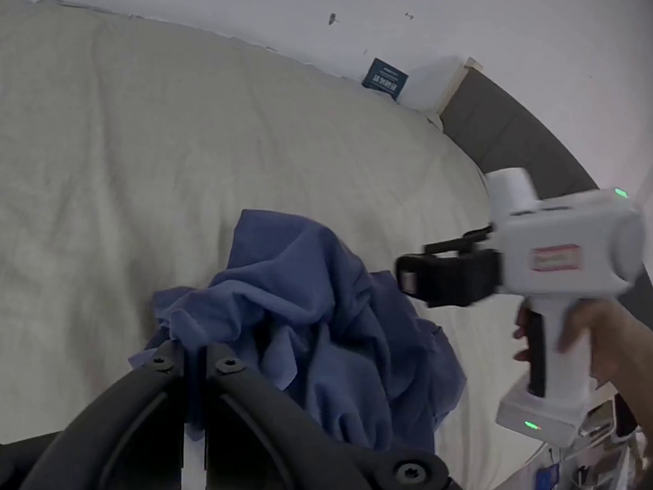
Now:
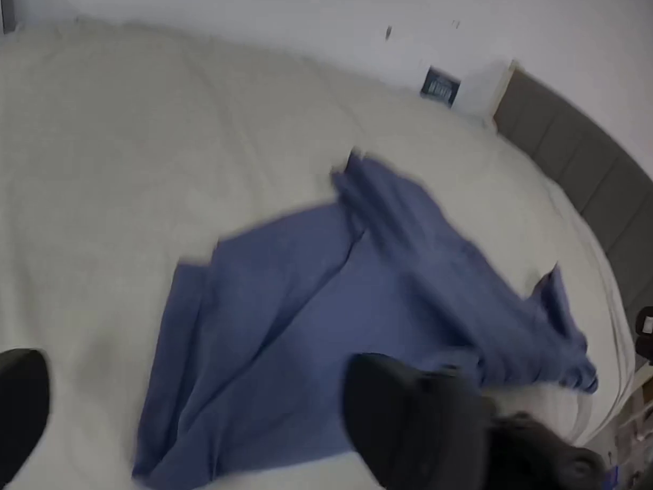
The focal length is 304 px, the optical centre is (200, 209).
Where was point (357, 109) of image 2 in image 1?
[275, 108]
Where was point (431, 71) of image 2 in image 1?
[376, 62]
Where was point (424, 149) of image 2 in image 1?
[349, 158]
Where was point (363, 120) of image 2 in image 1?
[278, 122]
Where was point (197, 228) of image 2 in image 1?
[18, 291]
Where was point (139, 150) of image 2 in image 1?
out of view
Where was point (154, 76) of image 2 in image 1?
[37, 72]
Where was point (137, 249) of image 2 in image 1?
out of view
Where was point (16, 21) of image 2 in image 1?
out of view
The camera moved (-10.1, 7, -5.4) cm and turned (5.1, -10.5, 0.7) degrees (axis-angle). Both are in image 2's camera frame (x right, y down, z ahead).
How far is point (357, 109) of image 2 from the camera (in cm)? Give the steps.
Match in image 1: (275, 108)
Lens distortion: too large to triangulate
Estimated depth ≈ 57.7 cm
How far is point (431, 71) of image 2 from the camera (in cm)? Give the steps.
Match in image 1: (376, 62)
Lens distortion: too large to triangulate
Estimated depth ≈ 89.8 cm
